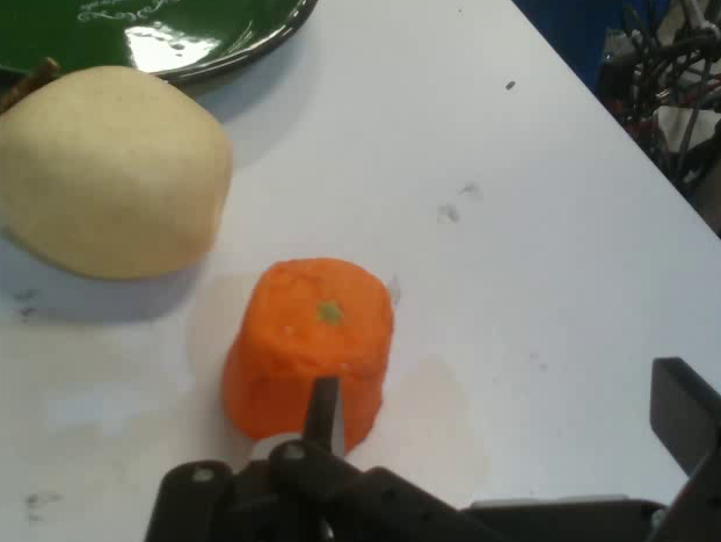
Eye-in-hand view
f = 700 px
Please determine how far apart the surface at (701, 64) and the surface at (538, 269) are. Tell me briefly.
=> approx 52.8cm
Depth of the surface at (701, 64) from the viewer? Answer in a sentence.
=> Its depth is about 72.2cm.
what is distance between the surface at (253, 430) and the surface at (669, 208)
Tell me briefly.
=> Best guess: 24.4cm.
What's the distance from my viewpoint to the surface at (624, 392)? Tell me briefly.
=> 28.9cm.
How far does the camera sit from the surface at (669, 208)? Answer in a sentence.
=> The depth is 35.9cm.
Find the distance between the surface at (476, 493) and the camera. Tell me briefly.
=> Approximately 25.2cm.
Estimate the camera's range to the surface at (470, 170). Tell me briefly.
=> Maybe 34.9cm.
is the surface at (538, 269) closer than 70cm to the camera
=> yes
